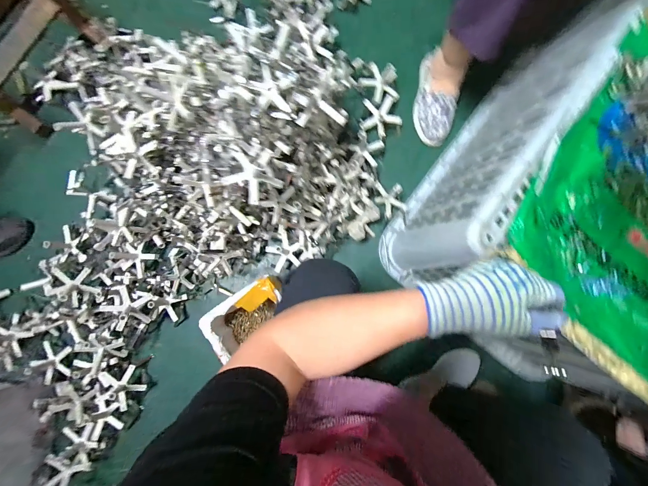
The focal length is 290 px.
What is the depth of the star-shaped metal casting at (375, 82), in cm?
82.6
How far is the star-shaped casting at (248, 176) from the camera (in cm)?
54.1
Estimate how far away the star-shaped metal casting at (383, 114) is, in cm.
82.0
